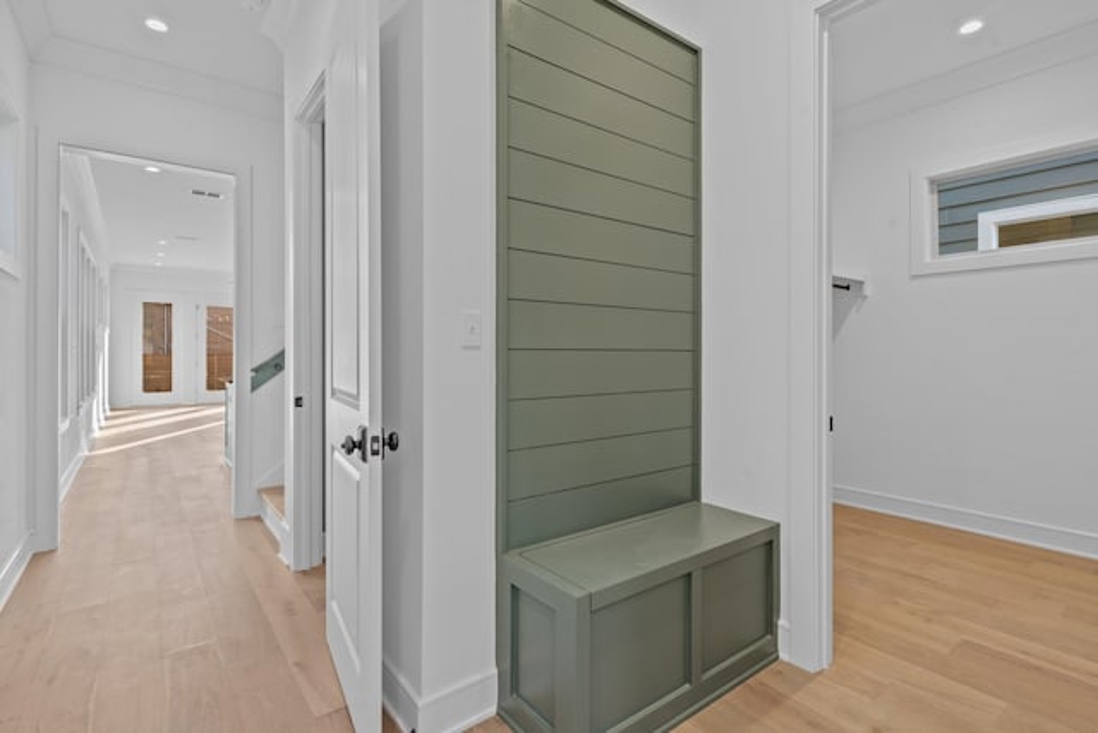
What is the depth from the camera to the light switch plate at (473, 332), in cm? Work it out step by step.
Opposite edges: (471, 310), (471, 350)
True size parallel to the image plane ≈ 12.1 cm
Size in the image = 350 - 310 = 40 px
Focal length ≈ 550 px
Distance from the camera = focal length * true size / size in the image = 550 * 12.1 / 40 = 166.4 cm
